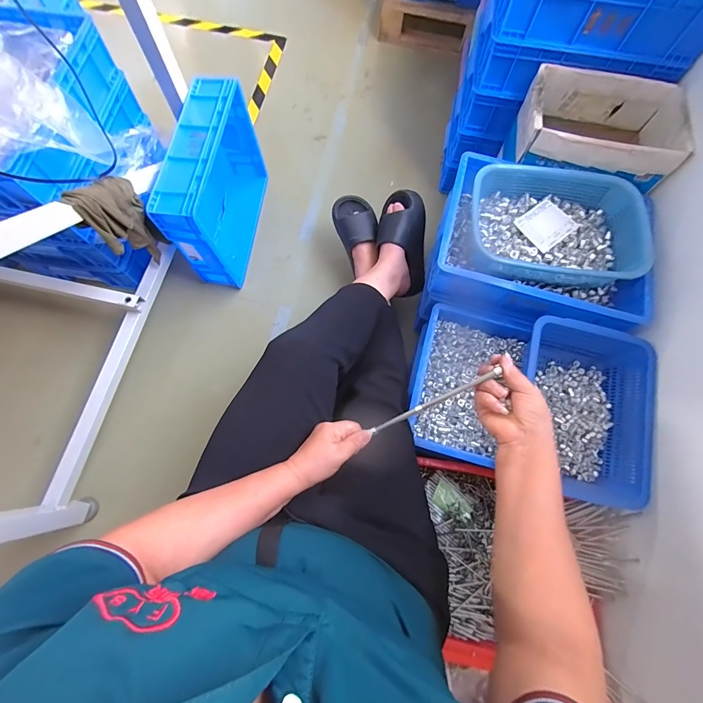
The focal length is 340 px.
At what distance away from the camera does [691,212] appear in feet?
2.177

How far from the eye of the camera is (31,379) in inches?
41.43

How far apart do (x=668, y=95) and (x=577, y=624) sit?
100.3 cm

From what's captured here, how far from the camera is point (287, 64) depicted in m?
1.203

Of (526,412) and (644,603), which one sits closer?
(526,412)

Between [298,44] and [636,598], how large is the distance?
178.6 centimetres

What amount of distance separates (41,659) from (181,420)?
34.75 inches

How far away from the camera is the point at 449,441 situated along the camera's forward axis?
678mm

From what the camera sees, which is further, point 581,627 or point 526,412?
point 526,412

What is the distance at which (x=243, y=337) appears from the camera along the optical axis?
1.039 metres

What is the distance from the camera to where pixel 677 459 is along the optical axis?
1.850ft

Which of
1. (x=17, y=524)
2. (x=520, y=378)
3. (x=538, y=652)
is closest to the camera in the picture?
(x=538, y=652)

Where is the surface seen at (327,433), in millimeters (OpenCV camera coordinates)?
(-33, 114, 471)

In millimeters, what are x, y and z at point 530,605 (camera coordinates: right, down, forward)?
(166, 236, 316)

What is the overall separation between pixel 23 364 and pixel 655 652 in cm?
157.9

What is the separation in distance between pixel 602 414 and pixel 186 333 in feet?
3.360

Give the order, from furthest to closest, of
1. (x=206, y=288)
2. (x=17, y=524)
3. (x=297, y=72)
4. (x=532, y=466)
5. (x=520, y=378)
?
(x=297, y=72) → (x=206, y=288) → (x=17, y=524) → (x=520, y=378) → (x=532, y=466)

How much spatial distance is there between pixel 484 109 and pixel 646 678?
3.770 feet

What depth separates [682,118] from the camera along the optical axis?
2.246ft

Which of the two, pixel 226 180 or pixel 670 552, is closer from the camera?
pixel 670 552

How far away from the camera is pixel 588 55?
715mm

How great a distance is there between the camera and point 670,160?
2.169ft

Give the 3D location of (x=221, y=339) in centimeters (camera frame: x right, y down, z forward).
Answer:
(-38.8, -3.5, 102.3)
